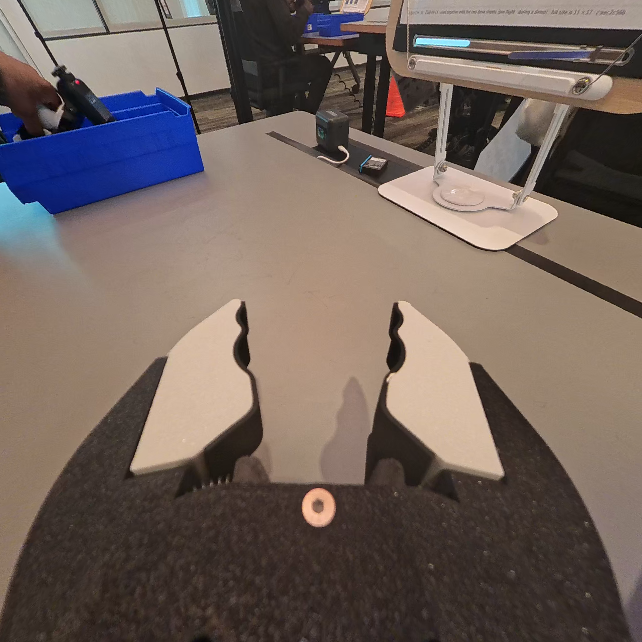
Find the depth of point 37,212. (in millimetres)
453
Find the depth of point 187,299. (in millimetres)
307
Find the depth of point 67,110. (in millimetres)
441
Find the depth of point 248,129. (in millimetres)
688
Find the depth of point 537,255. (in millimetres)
332
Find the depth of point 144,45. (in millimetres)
3513
